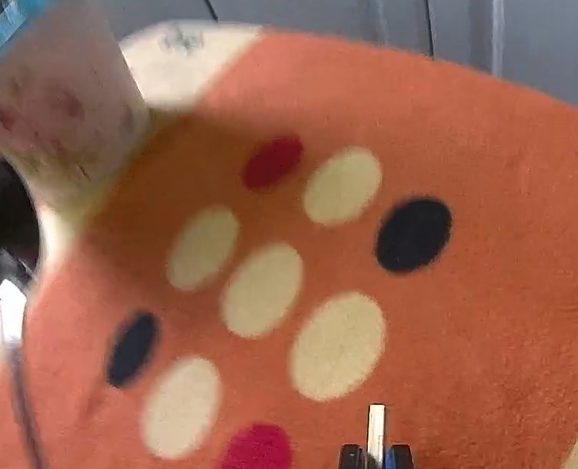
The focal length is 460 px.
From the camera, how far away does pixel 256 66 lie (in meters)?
0.280

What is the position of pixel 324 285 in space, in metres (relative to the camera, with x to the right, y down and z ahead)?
(0.013, 0.019, 0.174)

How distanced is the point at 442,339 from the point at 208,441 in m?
0.092

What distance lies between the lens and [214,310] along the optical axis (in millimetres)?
184

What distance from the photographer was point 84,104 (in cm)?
22.6

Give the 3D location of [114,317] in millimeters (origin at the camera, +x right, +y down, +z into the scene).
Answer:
(-83, 35, 203)

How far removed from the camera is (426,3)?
50.7 centimetres

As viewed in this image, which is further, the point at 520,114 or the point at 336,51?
the point at 336,51

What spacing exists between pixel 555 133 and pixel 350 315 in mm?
127

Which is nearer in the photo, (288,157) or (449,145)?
(449,145)

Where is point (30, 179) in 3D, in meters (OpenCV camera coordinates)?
(-0.153, -0.041, 0.241)

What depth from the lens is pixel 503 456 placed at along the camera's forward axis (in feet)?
0.387

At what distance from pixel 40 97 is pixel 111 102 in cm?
4.8

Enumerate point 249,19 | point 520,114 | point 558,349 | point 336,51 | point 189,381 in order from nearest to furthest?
point 558,349 < point 189,381 < point 520,114 < point 336,51 < point 249,19

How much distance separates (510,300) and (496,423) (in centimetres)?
4.4

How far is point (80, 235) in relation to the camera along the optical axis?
24.7 cm

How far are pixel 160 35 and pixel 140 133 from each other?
148mm

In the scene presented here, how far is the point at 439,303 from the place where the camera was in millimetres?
154

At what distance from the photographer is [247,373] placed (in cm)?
16.4

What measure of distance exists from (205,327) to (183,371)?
0.020 m

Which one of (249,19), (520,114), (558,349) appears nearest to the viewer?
(558,349)

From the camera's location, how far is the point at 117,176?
0.264 meters

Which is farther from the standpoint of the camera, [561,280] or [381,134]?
[381,134]
